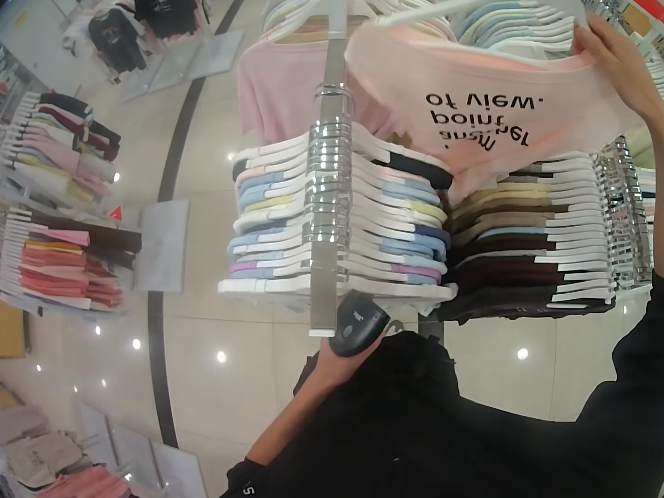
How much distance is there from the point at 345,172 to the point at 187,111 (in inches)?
88.56

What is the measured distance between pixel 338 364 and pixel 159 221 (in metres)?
1.75

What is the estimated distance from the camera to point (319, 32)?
39.6 cm

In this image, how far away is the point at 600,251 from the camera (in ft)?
1.09

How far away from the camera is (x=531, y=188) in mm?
435

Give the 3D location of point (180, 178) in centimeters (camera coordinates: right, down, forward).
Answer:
(-104.0, -48.1, 173.5)

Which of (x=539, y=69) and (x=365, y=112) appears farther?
(x=365, y=112)

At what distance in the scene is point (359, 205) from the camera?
41.4 centimetres

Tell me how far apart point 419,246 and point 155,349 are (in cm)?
176.1

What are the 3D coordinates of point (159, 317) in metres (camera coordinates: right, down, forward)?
(-1.137, 0.425, 1.602)

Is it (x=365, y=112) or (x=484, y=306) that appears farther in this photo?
(x=365, y=112)

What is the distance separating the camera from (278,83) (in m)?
0.49

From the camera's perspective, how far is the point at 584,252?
0.35 metres

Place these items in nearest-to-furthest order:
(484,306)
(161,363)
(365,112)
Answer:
(484,306)
(365,112)
(161,363)

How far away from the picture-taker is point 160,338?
156.0 cm

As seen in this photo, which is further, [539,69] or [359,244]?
[359,244]

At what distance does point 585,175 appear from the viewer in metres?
0.36

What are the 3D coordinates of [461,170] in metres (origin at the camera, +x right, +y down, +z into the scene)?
(0.253, -0.157, 0.515)

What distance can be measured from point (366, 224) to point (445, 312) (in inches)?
11.85

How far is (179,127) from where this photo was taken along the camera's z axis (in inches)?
75.12

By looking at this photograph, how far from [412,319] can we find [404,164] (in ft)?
3.68

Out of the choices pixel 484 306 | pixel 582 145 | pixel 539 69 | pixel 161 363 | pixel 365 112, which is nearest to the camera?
pixel 539 69

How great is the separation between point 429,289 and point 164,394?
1.79 meters
